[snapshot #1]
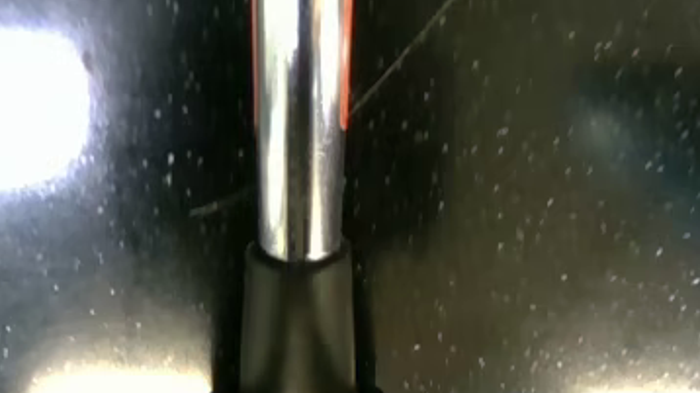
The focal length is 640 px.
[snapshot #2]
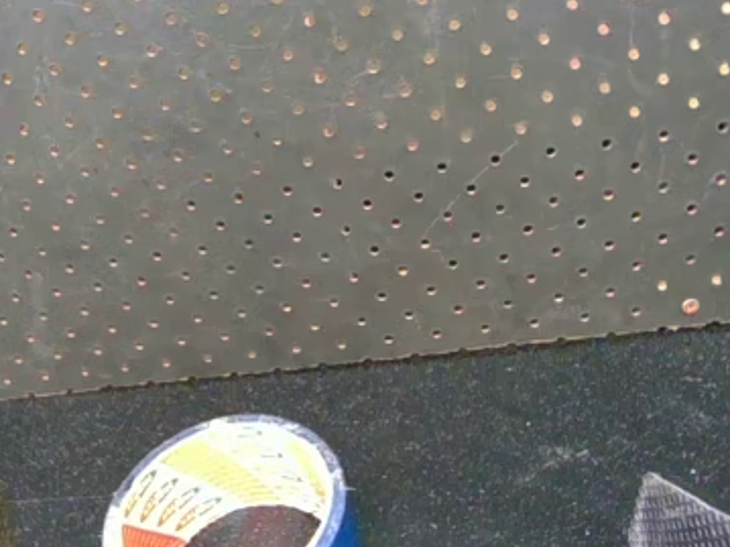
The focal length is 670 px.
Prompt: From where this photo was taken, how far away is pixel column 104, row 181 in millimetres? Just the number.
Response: 336

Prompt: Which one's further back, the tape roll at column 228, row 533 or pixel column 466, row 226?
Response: pixel column 466, row 226

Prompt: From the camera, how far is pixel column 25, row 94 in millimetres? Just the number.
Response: 321

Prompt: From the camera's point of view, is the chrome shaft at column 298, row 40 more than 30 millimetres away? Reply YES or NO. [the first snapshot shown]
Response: YES.

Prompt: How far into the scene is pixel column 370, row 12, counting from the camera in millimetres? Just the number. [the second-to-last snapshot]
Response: 74

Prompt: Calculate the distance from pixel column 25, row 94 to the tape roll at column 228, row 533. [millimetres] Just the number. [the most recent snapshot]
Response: 233

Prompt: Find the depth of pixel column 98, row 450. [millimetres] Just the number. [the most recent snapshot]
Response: 341

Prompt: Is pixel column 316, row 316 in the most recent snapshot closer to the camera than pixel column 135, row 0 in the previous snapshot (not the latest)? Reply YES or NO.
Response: NO.

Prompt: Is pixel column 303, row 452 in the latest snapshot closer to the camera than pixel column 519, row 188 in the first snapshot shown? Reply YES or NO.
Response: NO.

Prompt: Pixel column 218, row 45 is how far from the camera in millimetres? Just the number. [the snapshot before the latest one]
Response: 73

